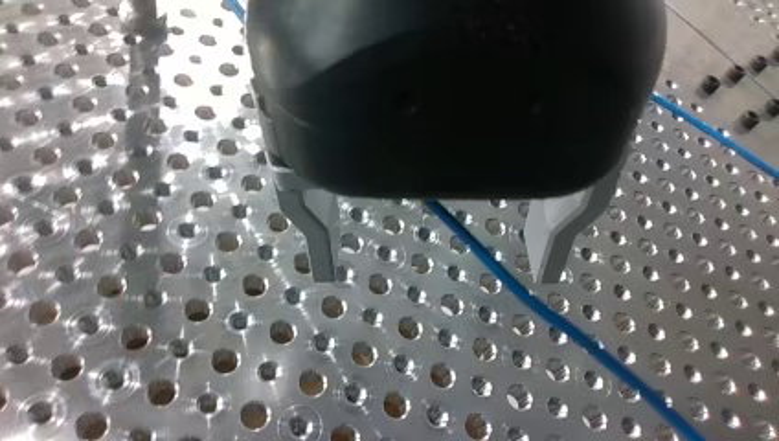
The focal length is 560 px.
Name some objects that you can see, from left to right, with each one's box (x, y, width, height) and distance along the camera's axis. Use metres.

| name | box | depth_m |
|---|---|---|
| blue cable | [652, 94, 127, 86] | 0.311 |
| small black cylinder | [700, 75, 20, 19] | 0.329 |
| small black cylinder | [728, 64, 18, 19] | 0.346 |
| small black cylinder | [740, 110, 19, 20] | 0.319 |
| small black cylinder | [750, 55, 18, 19] | 0.359 |

